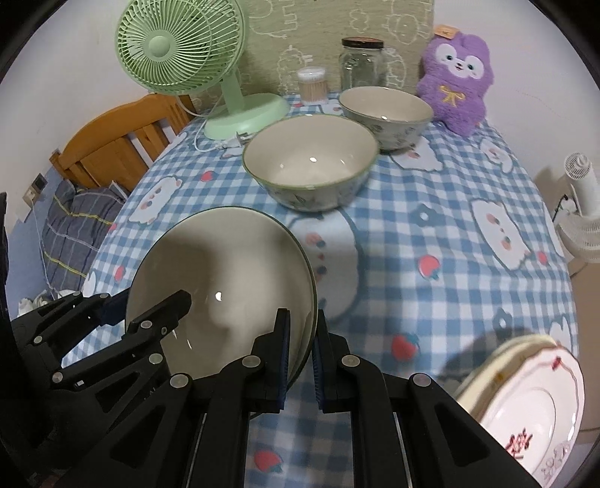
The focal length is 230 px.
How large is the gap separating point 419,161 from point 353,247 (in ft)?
0.558

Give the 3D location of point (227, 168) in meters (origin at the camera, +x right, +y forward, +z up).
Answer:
(-0.102, 0.302, 0.128)

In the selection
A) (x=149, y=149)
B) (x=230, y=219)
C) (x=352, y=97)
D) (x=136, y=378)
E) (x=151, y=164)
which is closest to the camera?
(x=136, y=378)

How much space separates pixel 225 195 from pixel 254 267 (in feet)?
0.517

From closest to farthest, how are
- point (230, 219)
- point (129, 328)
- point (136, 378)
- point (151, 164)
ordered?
point (136, 378) < point (129, 328) < point (230, 219) < point (151, 164)

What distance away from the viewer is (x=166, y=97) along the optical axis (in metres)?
0.388

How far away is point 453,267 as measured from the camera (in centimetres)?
18.4

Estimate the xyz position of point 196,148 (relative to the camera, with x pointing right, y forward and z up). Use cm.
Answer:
(-17.9, 34.7, 19.3)

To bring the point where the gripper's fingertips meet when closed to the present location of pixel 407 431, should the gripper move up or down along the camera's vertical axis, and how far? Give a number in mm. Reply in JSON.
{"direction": "down", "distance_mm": 23}

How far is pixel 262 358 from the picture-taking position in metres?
0.078

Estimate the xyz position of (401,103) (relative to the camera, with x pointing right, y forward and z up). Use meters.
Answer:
(0.148, 0.254, 0.222)

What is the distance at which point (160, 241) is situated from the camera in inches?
5.48

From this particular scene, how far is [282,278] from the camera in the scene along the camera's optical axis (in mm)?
143

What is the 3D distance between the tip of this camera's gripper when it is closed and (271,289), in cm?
3.3

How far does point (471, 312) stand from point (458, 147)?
271 millimetres

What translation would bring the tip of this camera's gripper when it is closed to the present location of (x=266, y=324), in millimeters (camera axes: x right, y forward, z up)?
(-23, 22, -8)

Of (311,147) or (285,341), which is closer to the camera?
(285,341)

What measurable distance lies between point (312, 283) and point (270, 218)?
0.047m

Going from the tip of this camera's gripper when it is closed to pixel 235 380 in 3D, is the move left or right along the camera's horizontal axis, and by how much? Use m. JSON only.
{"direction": "left", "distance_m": 0.022}

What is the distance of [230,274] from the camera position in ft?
0.529

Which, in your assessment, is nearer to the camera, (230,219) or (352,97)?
(230,219)

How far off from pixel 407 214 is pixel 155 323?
9.46 inches

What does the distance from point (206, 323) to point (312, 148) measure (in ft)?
0.667

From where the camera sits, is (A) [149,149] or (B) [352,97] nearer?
(B) [352,97]

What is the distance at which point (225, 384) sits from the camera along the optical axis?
0.064 metres

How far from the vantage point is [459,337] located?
15.3 cm

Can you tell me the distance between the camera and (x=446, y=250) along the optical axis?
194mm
